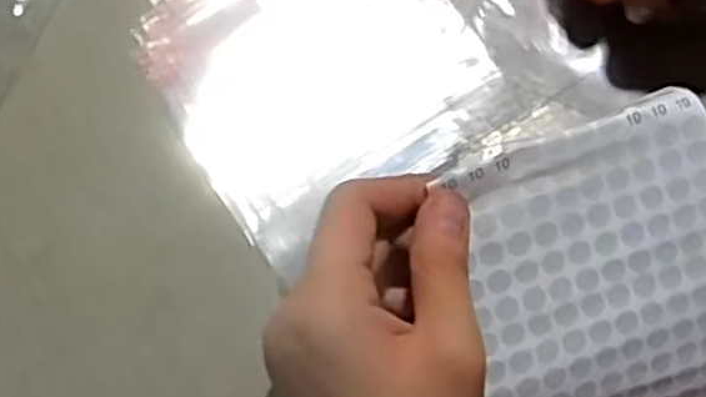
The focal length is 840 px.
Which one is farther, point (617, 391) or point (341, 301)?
point (617, 391)

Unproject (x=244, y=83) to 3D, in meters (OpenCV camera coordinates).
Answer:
(-0.048, -0.051, 0.383)

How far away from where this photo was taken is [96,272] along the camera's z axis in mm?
371

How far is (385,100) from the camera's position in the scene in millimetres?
376

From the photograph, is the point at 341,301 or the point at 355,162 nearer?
the point at 341,301

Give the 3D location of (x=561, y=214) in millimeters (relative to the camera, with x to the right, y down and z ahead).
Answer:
(84, 6, 335)

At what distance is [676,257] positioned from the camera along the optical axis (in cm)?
34.2

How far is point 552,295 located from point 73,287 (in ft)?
0.667

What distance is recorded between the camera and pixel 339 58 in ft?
1.260

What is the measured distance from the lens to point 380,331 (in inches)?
11.12

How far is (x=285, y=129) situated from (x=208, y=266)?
0.225ft

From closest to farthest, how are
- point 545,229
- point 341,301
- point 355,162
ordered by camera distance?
point 341,301, point 545,229, point 355,162

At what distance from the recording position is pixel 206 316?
1.173 feet

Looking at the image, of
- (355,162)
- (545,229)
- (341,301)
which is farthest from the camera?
(355,162)

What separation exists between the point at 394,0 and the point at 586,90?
0.097 m

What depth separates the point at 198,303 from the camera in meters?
0.360

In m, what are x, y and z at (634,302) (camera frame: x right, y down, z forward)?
(0.117, 0.043, 0.341)

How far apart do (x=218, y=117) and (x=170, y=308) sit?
86 mm

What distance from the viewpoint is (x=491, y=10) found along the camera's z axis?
38.9 centimetres

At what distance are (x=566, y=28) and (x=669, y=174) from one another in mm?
90

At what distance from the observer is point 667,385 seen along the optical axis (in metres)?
0.353

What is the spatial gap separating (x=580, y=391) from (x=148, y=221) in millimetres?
199
